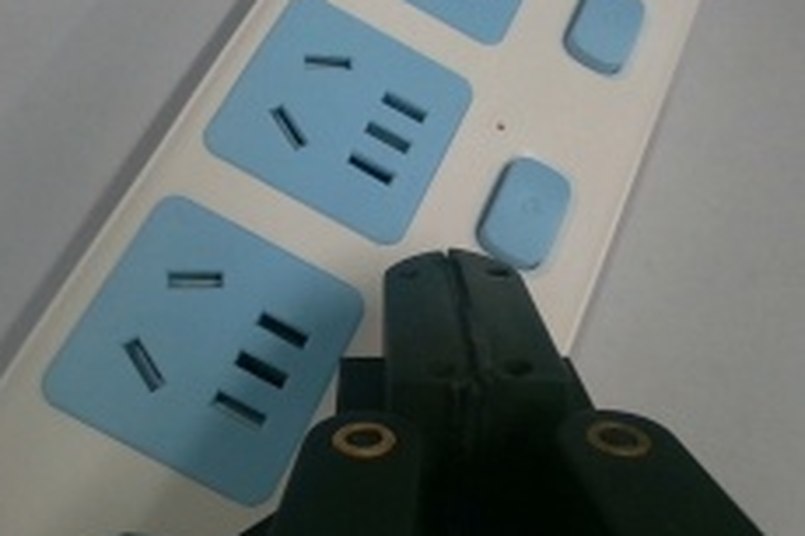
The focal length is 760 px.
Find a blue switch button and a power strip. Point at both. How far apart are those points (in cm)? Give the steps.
Blue switch button: pixel (526, 204), depth ≈ 12.4 cm
Power strip: pixel (418, 117), depth ≈ 12.6 cm
Offset across the image ≈ 2.3 cm
Depth offset = 12.6 − 12.4 = 0.2 cm
Total distance = √(offset across the image² + depth offset²) = √(2.3² + 0.2²) = 2.3 cm
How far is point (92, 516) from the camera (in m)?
0.099
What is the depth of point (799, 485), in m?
0.152
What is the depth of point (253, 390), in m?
0.108
